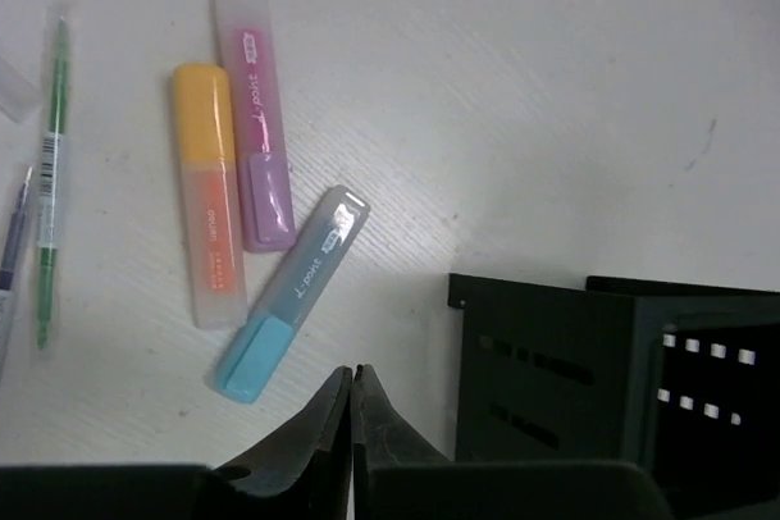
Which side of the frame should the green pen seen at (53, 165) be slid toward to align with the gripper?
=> right
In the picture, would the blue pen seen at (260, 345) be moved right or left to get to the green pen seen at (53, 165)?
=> left
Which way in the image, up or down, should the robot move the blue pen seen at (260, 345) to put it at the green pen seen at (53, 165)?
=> up
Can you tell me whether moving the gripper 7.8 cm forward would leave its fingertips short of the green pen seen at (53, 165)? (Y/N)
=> Y
